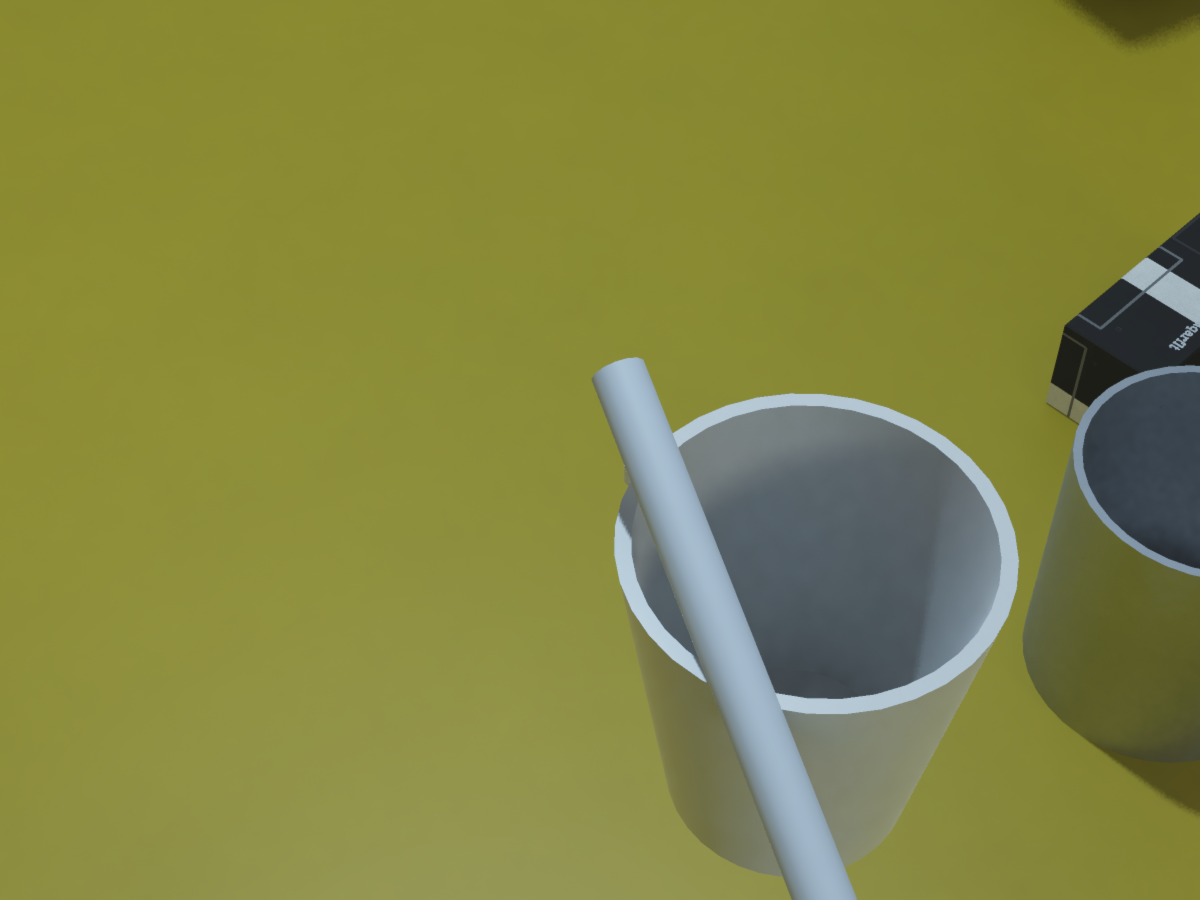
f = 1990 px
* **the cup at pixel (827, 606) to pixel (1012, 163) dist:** 53.7 centimetres
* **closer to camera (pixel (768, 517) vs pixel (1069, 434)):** Pixel (768, 517)
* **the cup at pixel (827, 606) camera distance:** 40.8 centimetres
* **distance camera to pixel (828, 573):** 40.2 centimetres
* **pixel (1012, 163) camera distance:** 90.1 centimetres
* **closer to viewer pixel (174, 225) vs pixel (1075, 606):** Pixel (1075, 606)
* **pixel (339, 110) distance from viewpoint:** 92.8 centimetres
